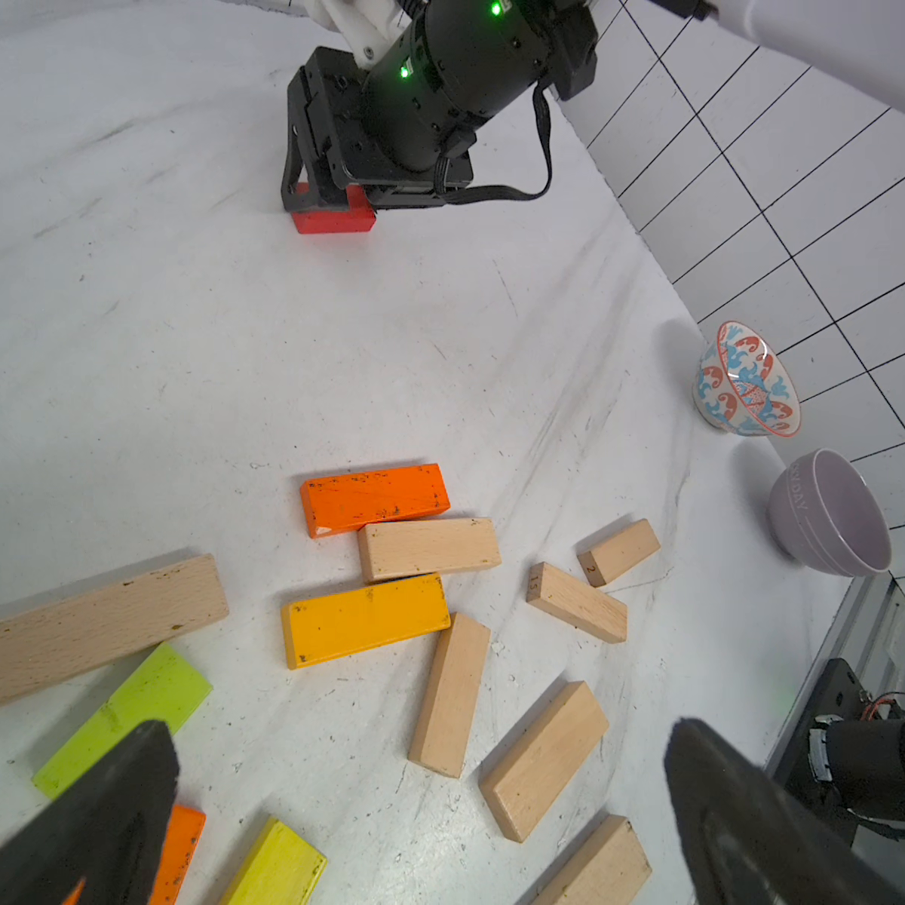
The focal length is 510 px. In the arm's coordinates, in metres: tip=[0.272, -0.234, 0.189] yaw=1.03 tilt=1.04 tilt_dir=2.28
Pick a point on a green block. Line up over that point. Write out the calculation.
Green block: at (164, 689)
Going straight down, the gripper lands at: (227, 743)
Gap right in the picture ≈ -0.032 m
Gap up in the picture ≈ 0.020 m
Picture right, in the arm's axes = (cos(yaw), sin(yaw)) = (cos(1.03), sin(1.03)) = (0.515, 0.857)
Picture up, in the arm's axes = (-sin(yaw), cos(yaw)) = (-0.857, 0.515)
Move = gap right · picture right + gap up · picture up = -0.032 · (0.515, 0.857) + 0.020 · (-0.857, 0.515) = (-0.034, -0.017) m
Goal = tip + move = (0.272, -0.234) + (-0.034, -0.017) = (0.238, -0.251) m
Distance to move = √((-0.034)² + (-0.017)²) = 0.038 m
Lined up before the move (within 0.02 m)? 0.038 ≥ 0.02, so no
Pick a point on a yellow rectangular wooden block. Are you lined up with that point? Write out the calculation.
Yellow rectangular wooden block: at (345, 624)
Going straight down, the gripper lands at: (227, 743)
Gap right in the picture ≈ 0.048 m
Gap up in the picture ≈ 0.051 m
Picture right, in the arm's axes = (cos(yaw), sin(yaw)) = (cos(1.03), sin(1.03)) = (0.515, 0.857)
Picture up, in the arm's axes = (-sin(yaw), cos(yaw)) = (-0.857, 0.515)
Move = gap right · picture right + gap up · picture up = 0.048 · (0.515, 0.857) + 0.051 · (-0.857, 0.515) = (-0.019, 0.067) m
Goal = tip + move = (0.272, -0.234) + (-0.019, 0.067) = (0.253, -0.167) m
Distance to move = √((-0.019)² + 0.067²) = 0.070 m
Lined up (within 0.02 m)? 0.070 ≥ 0.02, so no
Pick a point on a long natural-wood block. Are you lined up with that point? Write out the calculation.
Long natural-wood block: at (63, 639)
Going straight down, the gripper lands at: (227, 743)
Gap right in the picture ≈ -0.072 m
Gap up in the picture ≈ 0.035 m
Picture right, in the arm's axes = (cos(yaw), sin(yaw)) = (cos(1.03), sin(1.03)) = (0.515, 0.857)
Picture up, in the arm's axes = (-sin(yaw), cos(yaw)) = (-0.857, 0.515)
Move = gap right · picture right + gap up · picture up = -0.072 · (0.515, 0.857) + 0.035 · (-0.857, 0.515) = (-0.067, -0.044) m
Goal = tip + move = (0.272, -0.234) + (-0.067, -0.044) = (0.205, -0.278) m
Distance to move = √((-0.067)² + (-0.044)²) = 0.080 m
Lined up (within 0.02 m)? 0.080 ≥ 0.02, so no
